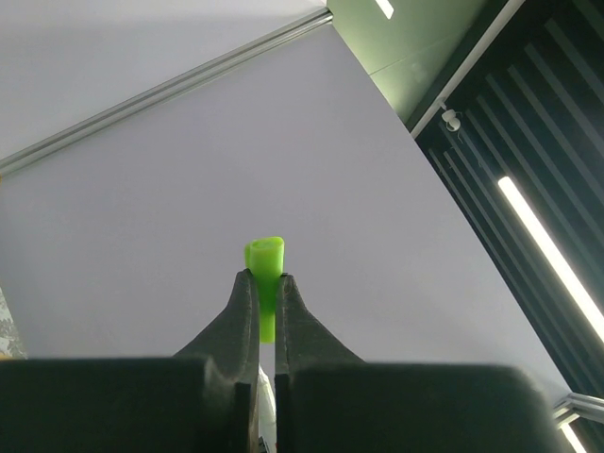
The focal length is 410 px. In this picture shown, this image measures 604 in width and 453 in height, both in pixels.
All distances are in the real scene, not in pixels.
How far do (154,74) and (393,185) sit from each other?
58.9 centimetres

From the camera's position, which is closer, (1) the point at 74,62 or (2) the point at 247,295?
(2) the point at 247,295

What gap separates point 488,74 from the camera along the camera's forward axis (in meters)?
2.143

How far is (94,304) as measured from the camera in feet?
2.752

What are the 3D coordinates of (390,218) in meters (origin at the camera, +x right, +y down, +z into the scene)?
(0.192, -0.018, 0.906)

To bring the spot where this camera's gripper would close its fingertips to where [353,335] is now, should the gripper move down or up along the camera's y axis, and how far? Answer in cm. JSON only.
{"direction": "down", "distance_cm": 20.8}

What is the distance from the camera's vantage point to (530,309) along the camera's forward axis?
272.6cm

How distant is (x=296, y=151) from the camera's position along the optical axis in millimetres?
932

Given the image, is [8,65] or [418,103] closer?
[8,65]

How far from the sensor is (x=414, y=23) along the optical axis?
1.931 meters

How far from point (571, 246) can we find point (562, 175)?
420mm

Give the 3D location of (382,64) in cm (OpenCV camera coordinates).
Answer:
(39.7, -80.4, 204.4)

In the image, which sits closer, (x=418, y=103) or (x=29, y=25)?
(x=29, y=25)

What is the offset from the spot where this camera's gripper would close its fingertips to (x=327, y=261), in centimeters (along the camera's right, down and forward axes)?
(6.6, 5.6, 73.4)

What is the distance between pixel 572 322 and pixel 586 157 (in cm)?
108.9

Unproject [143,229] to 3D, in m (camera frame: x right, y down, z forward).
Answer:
(-0.351, 0.007, 0.879)

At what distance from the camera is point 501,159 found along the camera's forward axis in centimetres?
235.1

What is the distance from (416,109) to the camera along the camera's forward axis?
8.870ft

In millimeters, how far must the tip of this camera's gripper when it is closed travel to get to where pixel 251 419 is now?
98

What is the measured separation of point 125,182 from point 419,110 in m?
2.220

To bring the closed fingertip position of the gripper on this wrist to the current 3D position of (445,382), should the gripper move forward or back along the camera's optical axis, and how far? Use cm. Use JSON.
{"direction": "back", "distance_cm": 11.5}

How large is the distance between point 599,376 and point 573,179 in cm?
127.6

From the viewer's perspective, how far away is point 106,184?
896mm

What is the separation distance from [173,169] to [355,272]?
1.537ft

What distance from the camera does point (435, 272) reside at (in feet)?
2.906

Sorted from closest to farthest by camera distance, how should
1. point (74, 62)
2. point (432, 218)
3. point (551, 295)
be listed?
point (74, 62) < point (432, 218) < point (551, 295)

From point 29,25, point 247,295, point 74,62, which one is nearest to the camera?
point 247,295
